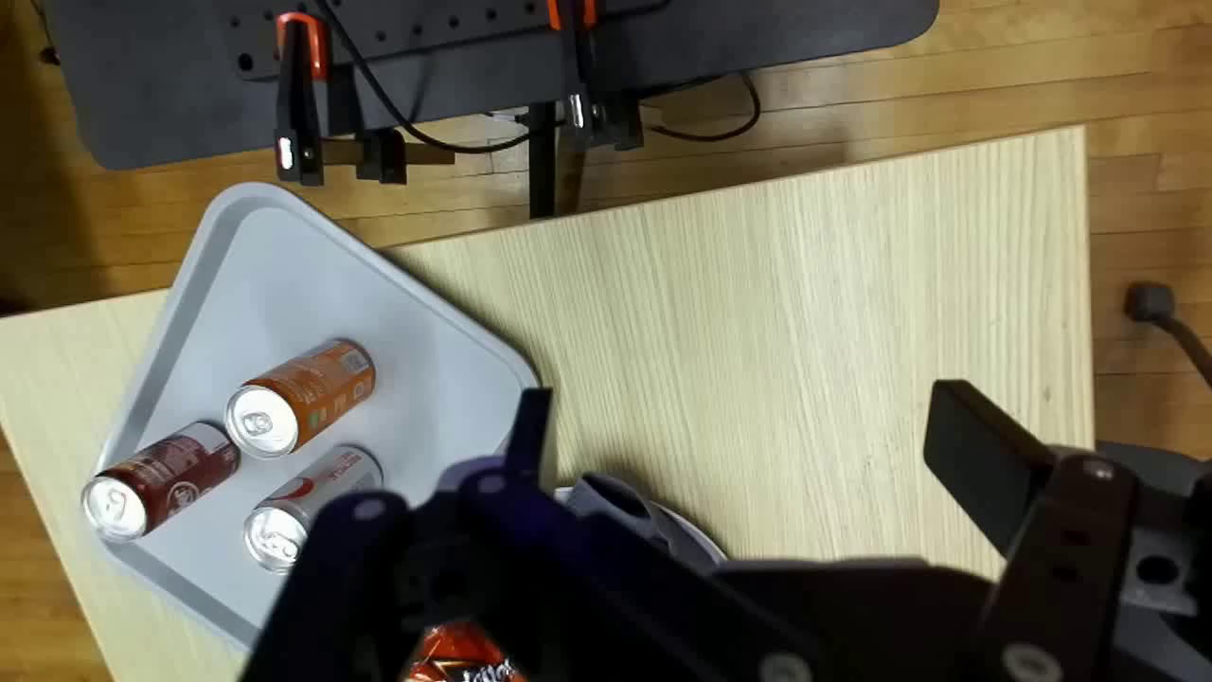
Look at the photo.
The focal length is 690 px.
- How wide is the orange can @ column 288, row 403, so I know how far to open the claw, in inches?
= 2
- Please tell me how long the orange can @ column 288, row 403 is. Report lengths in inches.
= 4
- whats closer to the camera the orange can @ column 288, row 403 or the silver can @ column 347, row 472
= orange can
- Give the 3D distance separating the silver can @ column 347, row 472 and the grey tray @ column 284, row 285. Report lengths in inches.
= 6
